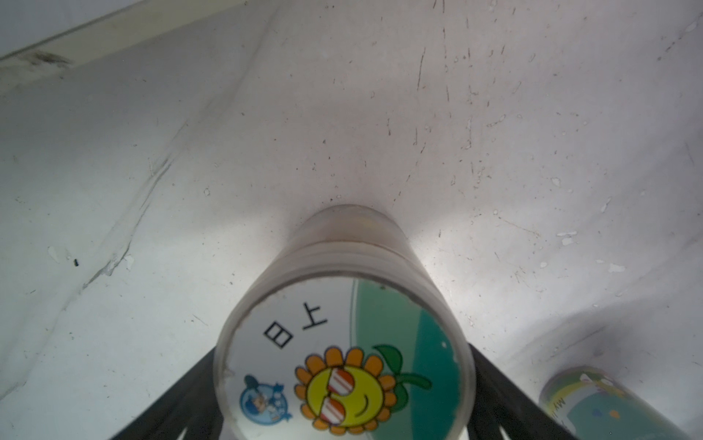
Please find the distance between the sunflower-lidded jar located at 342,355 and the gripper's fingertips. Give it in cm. 2.4 centimetres
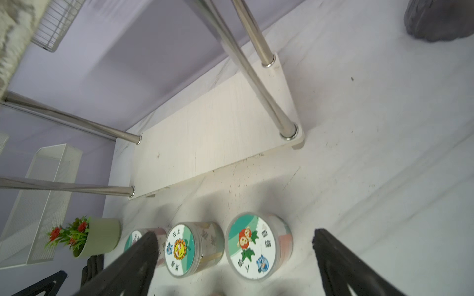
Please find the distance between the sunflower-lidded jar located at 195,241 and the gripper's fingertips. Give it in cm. 23.3 centimetres
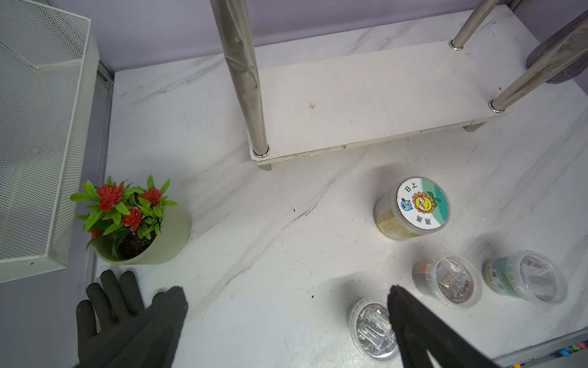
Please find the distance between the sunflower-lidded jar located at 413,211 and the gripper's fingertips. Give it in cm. 27.8 centimetres
